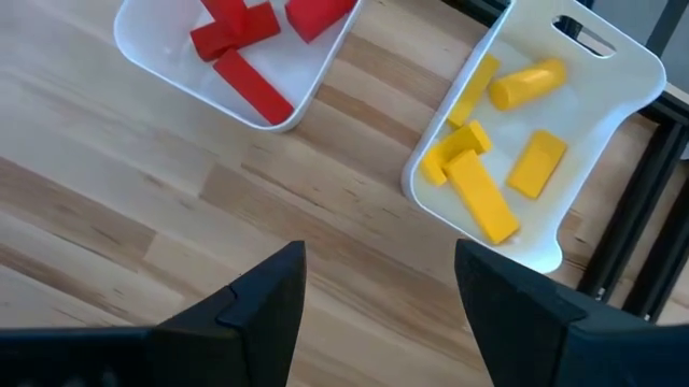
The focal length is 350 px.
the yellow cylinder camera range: 12.7 in.
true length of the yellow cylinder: 2.9 in.
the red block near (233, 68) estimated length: 3.1 in.
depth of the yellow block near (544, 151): 13.5 in.
